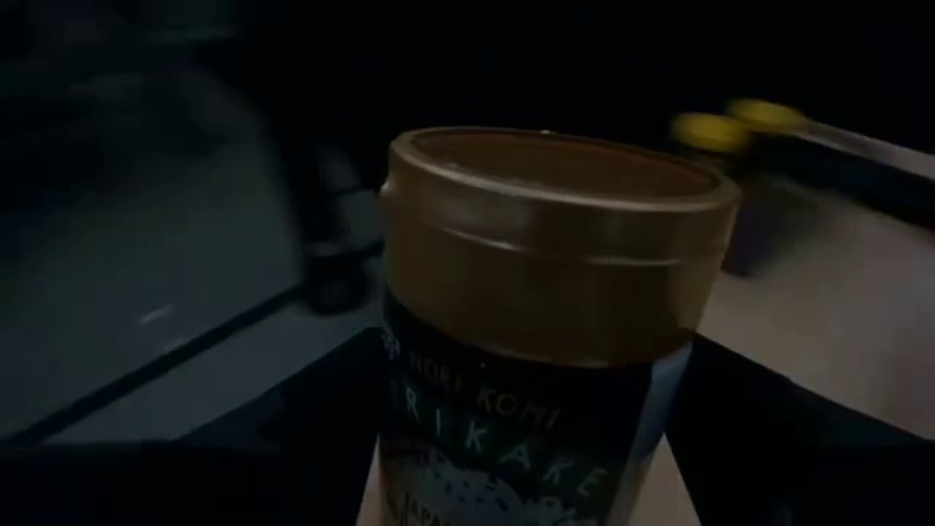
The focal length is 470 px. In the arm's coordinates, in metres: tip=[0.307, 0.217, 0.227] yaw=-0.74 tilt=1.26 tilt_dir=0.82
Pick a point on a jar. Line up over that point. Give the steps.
Jar: at (544, 292)
Spot straight below the gripper: below the picture
Error right in the picture: about 0.000 m
Error up in the picture: about -0.026 m, after correcting for the viewing angle (in raw pixels, the point is above the landing spot)
Picture right, in the arm's axes = (cos(yaw), sin(yaw)) = (cos(-0.74), sin(-0.74)) = (0.738, -0.674)
Picture up, in the arm's axes = (-sin(yaw), cos(yaw)) = (0.674, 0.738)
Move = error right * picture right + error up * picture up = 0.000 * (0.738, -0.674) + (-0.026) * (0.674, 0.738) = (-0.018, -0.019) m
New position = tip + move = (0.307, 0.217) + (-0.018, -0.019) = (0.289, 0.198) m
Distance to move = sqrt((-0.018)^2 + (-0.019)^2) = 0.026 m
Lined up before the move (within 0.02 m)? 0.026 >= 0.02, so no
